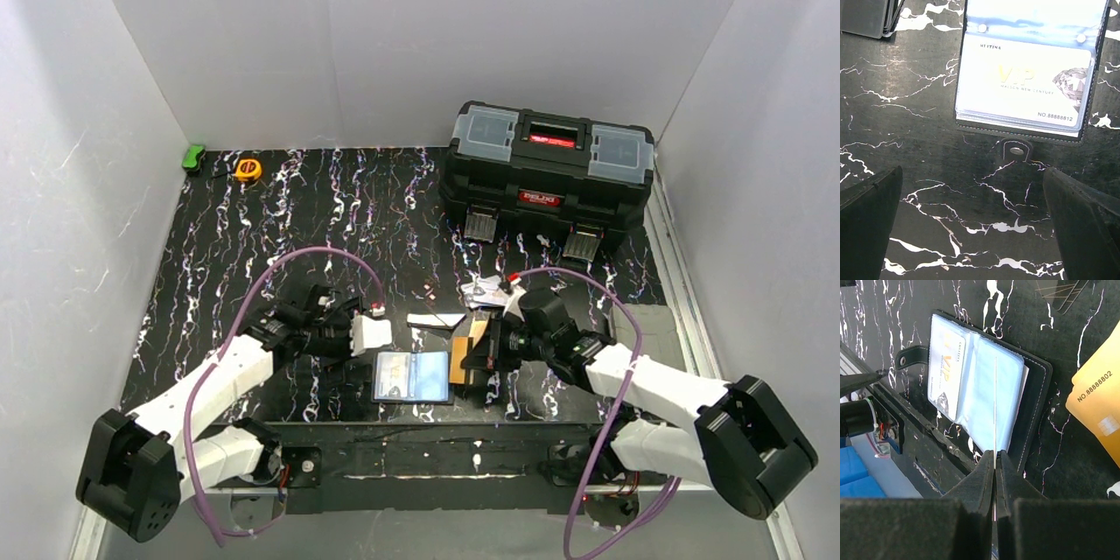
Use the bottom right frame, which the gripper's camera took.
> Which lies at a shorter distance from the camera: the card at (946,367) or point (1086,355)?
point (1086,355)
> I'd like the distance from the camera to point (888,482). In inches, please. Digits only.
22.2
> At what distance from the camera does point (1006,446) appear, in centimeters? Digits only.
20.6
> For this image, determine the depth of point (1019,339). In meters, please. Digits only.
0.188
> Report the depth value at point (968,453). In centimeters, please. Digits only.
28.2
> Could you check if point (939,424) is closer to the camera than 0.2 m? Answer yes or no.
No
